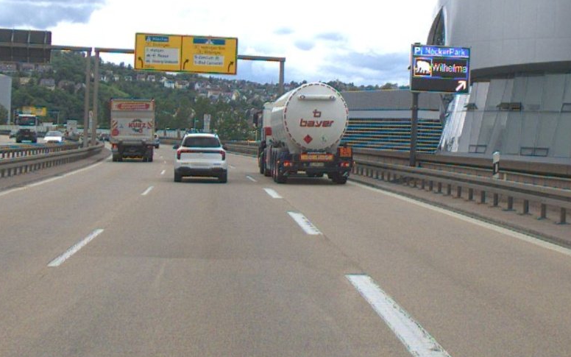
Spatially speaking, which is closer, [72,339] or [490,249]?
[72,339]

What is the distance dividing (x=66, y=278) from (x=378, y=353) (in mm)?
5191

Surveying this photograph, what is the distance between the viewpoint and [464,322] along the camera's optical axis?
1023cm

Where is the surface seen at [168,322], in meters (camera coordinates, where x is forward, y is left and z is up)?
(9.93, 0.97, -1.14)

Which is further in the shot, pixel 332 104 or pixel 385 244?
pixel 332 104

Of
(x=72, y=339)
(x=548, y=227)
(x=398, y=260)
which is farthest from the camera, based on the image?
(x=548, y=227)

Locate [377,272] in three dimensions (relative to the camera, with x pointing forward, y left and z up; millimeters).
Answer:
(14041, -1081, -1056)

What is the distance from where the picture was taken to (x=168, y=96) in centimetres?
6901

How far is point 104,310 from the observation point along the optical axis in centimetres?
1057

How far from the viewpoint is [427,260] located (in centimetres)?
1535

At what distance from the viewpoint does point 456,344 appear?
9.11 m

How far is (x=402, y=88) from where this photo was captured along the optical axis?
42.0 metres

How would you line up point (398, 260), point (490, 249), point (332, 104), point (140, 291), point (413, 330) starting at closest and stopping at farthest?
point (413, 330)
point (140, 291)
point (398, 260)
point (490, 249)
point (332, 104)

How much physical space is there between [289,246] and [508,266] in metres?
3.59

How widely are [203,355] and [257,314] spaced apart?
2048 mm

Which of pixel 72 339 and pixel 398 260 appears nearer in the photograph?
pixel 72 339

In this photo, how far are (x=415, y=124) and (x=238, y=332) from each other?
33.1 metres

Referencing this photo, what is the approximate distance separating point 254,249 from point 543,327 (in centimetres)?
707

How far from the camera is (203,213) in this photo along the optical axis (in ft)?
79.8

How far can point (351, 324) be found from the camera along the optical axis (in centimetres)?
999

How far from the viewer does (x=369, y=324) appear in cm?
1002

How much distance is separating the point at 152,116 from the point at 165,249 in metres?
53.0

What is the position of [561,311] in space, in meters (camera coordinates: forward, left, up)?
(10.85, -2.50, -1.15)
